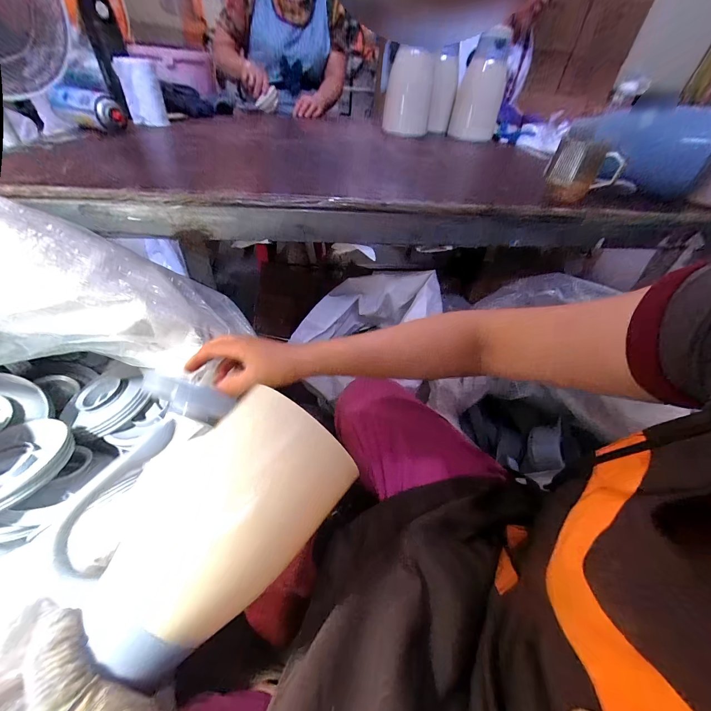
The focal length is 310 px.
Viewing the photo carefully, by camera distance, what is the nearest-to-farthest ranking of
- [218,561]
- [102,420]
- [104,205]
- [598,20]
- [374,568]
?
[218,561], [374,568], [104,205], [102,420], [598,20]

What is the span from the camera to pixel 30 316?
349 mm

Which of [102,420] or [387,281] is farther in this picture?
[387,281]

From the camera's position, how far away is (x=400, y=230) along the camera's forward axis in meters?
0.486

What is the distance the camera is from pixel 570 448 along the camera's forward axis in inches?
22.76

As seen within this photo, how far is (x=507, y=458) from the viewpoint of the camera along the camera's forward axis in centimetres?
63.2

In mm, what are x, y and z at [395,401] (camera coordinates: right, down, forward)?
(62, 70, 474)

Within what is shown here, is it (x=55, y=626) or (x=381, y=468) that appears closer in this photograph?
(x=55, y=626)

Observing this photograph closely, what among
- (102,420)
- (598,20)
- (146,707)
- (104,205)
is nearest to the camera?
(146,707)

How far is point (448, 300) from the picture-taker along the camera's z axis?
742 mm

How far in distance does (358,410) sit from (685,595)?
365mm

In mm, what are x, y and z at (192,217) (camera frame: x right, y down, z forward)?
(-226, -192, 430)

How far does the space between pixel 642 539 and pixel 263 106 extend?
1391 mm

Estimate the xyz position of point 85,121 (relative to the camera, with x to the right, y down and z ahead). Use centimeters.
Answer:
(-53.8, -46.7, 61.7)

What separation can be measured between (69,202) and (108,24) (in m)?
0.617

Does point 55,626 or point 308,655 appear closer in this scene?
point 55,626

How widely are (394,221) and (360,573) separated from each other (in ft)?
1.579

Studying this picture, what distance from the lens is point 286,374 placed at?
361 millimetres

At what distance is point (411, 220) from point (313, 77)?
110.6 cm

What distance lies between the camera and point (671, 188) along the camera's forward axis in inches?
22.06

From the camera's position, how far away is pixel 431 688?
0.276m

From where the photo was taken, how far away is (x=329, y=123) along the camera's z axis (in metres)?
0.953

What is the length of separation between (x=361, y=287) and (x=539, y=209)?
1.224ft
